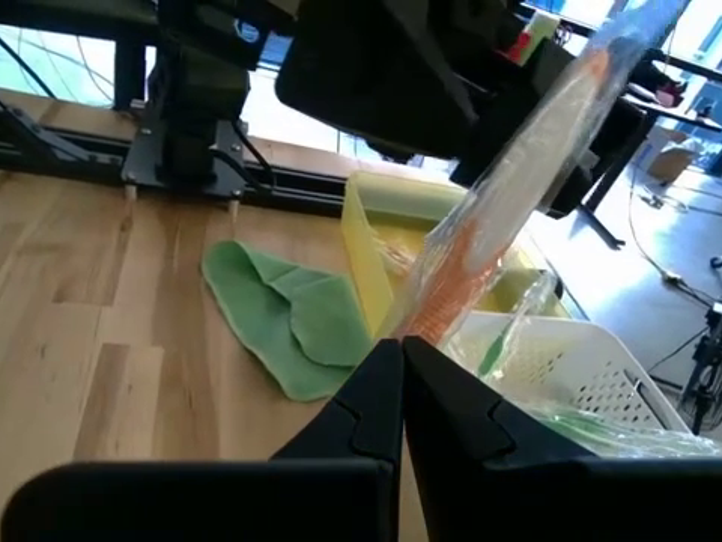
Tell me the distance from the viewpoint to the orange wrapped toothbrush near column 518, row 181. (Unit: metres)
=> 0.124
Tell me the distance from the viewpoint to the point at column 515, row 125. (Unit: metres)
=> 0.162
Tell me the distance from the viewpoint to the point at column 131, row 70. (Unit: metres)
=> 0.834
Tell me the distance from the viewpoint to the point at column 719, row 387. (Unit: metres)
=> 1.537
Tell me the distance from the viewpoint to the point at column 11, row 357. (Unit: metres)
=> 0.335
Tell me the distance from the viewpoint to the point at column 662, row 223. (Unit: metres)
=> 3.430
